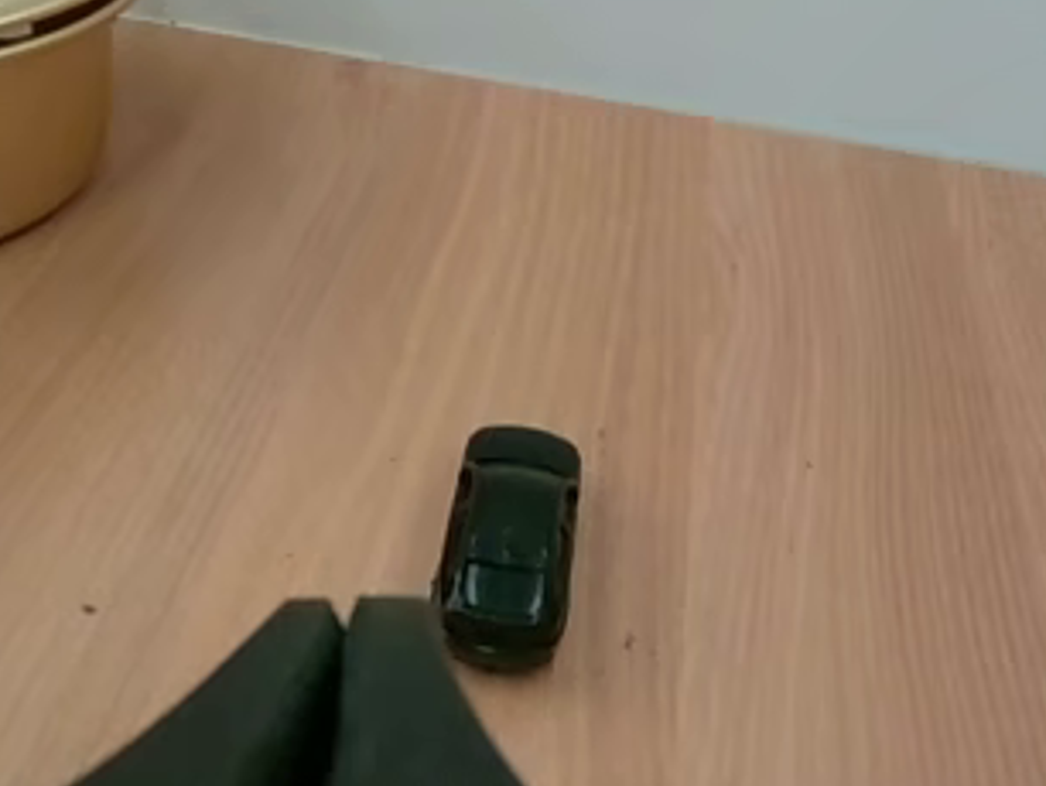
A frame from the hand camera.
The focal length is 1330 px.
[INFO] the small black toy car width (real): 0.026 metres.
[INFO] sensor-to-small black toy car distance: 0.277 metres.
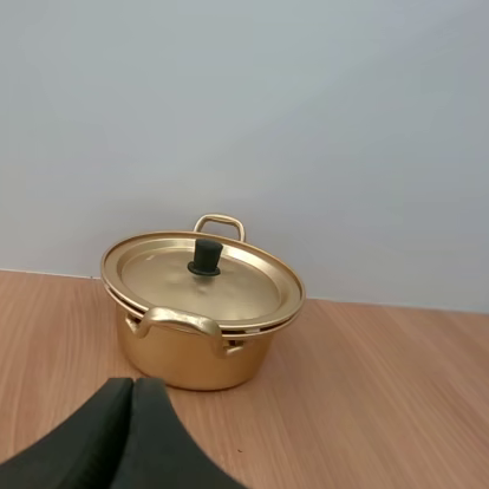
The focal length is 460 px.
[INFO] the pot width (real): 0.162 metres.
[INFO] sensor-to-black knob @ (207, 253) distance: 0.369 metres.
